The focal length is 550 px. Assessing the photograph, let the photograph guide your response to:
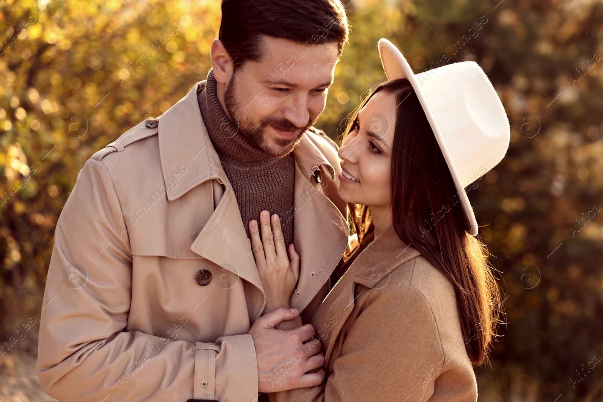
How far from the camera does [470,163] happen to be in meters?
2.24

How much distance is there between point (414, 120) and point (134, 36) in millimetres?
3423

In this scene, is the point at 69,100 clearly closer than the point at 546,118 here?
Yes

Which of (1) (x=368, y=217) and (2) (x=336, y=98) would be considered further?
(2) (x=336, y=98)

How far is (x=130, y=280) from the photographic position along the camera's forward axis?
214 cm

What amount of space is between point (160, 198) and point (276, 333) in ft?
2.33

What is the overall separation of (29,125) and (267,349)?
102 inches

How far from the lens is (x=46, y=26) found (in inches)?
158

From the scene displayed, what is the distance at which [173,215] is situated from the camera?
7.23ft

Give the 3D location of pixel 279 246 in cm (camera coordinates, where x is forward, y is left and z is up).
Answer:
(243, 10, -20)

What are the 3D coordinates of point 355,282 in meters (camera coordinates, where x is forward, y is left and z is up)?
(2.29, -0.22, -0.34)

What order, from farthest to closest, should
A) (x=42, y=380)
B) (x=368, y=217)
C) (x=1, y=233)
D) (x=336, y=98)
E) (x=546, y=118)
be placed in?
1. (x=546, y=118)
2. (x=336, y=98)
3. (x=1, y=233)
4. (x=368, y=217)
5. (x=42, y=380)

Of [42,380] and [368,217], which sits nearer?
[42,380]

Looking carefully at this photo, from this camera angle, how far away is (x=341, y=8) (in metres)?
2.40

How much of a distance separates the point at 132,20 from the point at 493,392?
5180 millimetres

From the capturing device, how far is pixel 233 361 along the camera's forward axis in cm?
211

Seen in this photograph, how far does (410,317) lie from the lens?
6.67ft

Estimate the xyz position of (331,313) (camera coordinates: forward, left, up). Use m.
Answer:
(2.26, -0.12, -0.46)

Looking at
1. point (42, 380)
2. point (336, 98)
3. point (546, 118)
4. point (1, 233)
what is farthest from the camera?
point (546, 118)

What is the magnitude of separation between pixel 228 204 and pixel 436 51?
527cm

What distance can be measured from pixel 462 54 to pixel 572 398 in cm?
417

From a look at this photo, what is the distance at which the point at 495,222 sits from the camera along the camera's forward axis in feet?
22.2

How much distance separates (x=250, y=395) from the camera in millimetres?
2111
